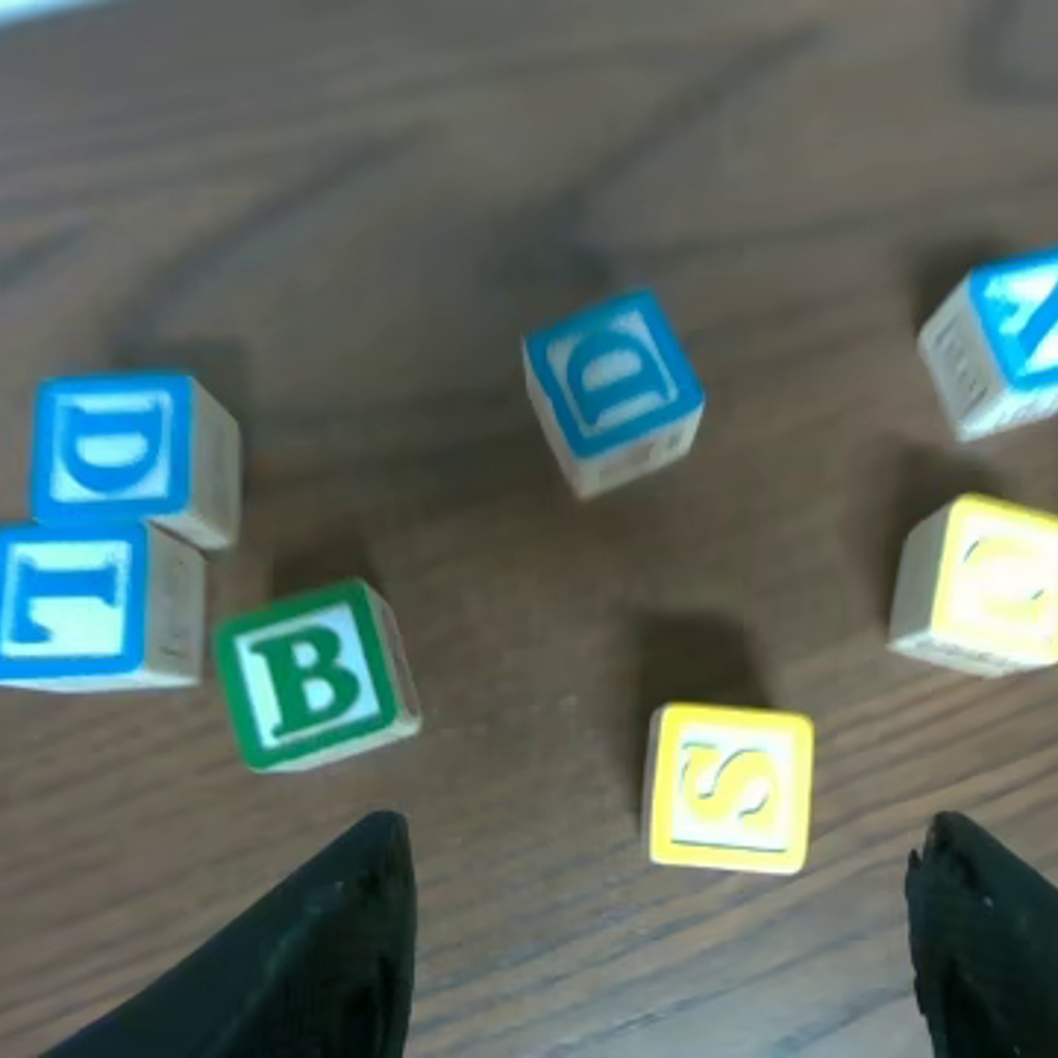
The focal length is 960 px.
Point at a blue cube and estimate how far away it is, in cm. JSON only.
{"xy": [612, 386], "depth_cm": 20.0}
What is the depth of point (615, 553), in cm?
22.3
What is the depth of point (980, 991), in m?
0.078
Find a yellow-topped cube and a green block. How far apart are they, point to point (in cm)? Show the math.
Yellow-topped cube: pixel (730, 753), depth ~ 18.5 cm
Green block: pixel (312, 671), depth ~ 18.2 cm
Gap across the image ~ 8.1 cm
Depth gap = 18.5 - 18.2 = 0.3 cm
Straight-line distance = sqrt(gap across the image**2 + depth gap**2) = sqrt(8.1**2 + 0.3**2) = 8.1 cm
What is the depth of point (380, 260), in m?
0.235
